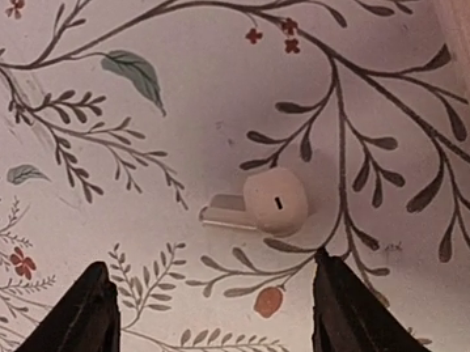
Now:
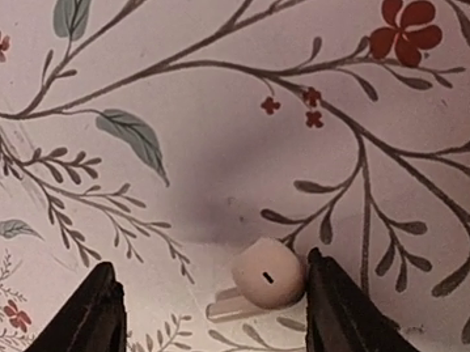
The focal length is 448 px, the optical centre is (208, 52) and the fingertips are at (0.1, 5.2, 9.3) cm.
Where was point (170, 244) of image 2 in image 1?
[166, 172]
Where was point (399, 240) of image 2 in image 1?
[373, 155]
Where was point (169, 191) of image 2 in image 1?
[165, 121]
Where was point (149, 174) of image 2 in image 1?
[148, 106]
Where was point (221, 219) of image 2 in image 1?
[212, 143]
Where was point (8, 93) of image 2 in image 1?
[22, 46]
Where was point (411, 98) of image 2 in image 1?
[376, 24]
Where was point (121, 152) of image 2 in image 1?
[123, 89]
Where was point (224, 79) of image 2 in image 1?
[213, 15]
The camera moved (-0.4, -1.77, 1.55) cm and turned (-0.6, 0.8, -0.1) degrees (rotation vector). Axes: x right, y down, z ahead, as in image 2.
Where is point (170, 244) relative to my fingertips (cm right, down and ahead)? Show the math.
Match in image 1: (166, 172)
Lens distortion: too large to triangulate
Estimated depth ≈ 11.1 cm
Right of the camera ≈ -1.0 cm
Down from the camera ≈ 5.1 cm
Offset = (right, down, depth) - fingertips = (-1.0, 5.1, 11.1) - (0.1, 5.2, 9.3) = (-1.1, -0.1, 1.8) cm
If I closed now, would that point be between the fingertips? no
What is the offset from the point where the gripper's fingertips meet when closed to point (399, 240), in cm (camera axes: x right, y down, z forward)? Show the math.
Match in image 1: (373, 155)
Lens distortion: too large to triangulate
Estimated depth ≈ 8.7 cm
Right of the camera ≈ 4.3 cm
Down from the camera ≈ 4.2 cm
Offset = (right, down, depth) - fingertips = (4.3, 4.2, 8.7) - (0.1, 5.2, 9.3) = (4.2, -1.0, -0.6) cm
If I closed now, would that point be between the fingertips? maybe
